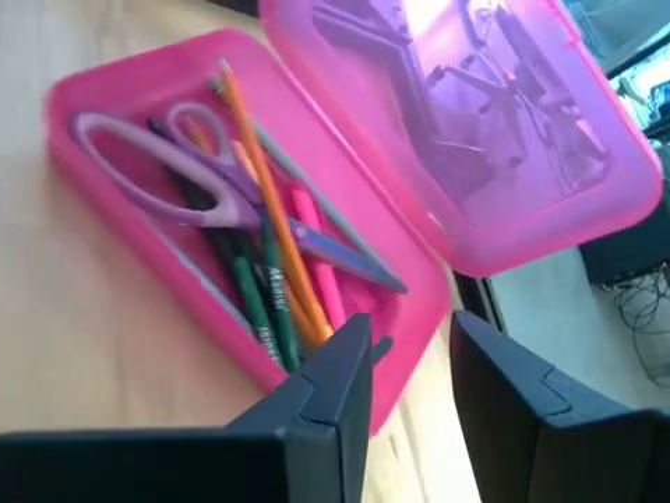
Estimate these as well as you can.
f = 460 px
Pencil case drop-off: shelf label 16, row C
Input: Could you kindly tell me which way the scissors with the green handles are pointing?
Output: The scissors' handles are purple, not green.
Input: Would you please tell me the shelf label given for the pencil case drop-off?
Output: The shelf label given for the pencil case is 16.
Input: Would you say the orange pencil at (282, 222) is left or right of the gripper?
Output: I'm going with left.
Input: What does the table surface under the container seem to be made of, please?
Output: It seems to be made of light-coloured wood.
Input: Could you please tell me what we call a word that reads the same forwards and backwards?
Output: A palindrome
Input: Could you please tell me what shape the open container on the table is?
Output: Rectangular with rounded corners
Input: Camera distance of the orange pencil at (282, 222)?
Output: That's 24.2 cm.
